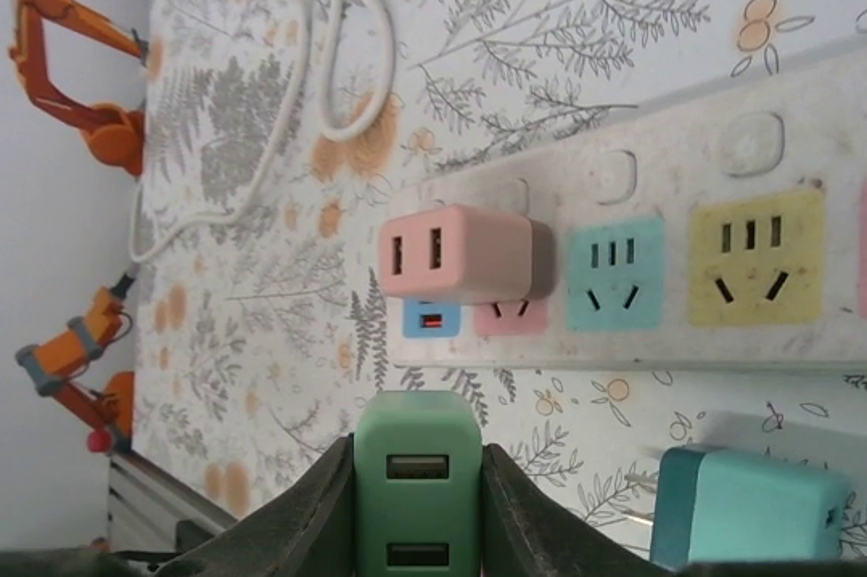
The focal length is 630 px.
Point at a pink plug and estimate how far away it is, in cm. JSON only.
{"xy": [462, 254], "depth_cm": 18.4}
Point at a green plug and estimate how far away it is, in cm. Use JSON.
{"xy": [415, 439], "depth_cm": 12.4}
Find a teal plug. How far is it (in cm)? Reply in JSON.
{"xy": [731, 507], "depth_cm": 17.5}
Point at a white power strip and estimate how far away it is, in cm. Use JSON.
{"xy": [711, 217], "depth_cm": 17.5}
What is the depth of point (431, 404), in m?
0.130
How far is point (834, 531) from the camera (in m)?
0.166
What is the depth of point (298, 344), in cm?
39.6
